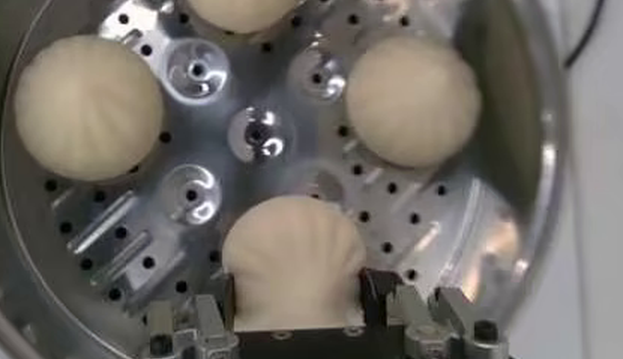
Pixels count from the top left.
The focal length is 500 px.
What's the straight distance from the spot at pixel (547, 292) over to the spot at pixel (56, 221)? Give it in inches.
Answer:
Approx. 17.2 inches
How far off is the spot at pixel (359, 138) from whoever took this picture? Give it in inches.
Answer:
Approx. 11.5 inches
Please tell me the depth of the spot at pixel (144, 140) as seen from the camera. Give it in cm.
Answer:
Approx. 24.3 centimeters
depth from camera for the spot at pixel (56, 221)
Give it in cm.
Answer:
Approx. 26.5 centimeters
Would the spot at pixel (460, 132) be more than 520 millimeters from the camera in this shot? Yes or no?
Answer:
No
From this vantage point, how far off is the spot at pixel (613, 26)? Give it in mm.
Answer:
Approx. 526 millimeters
